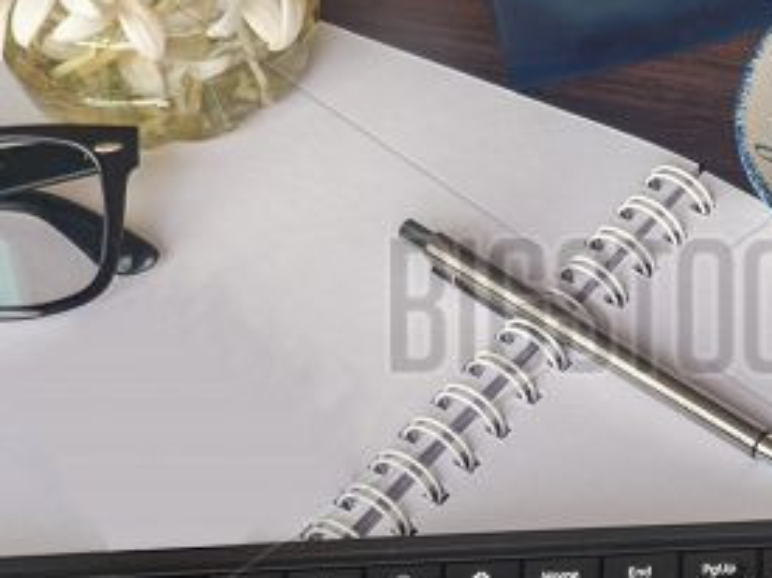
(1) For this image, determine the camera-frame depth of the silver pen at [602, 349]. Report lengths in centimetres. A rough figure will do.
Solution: About 79 centimetres.
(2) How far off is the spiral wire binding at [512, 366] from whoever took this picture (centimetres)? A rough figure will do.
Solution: About 79 centimetres.
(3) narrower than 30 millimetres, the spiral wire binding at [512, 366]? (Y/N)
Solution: Y.
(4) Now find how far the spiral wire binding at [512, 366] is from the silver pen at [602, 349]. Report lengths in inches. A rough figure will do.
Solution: About 1 inch.
